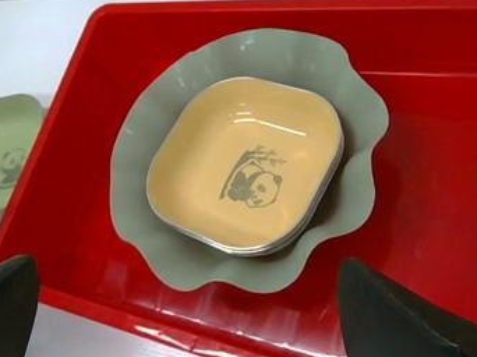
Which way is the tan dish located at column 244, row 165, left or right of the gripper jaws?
Right.
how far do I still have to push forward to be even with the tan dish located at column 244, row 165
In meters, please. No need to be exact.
~0.23 m.
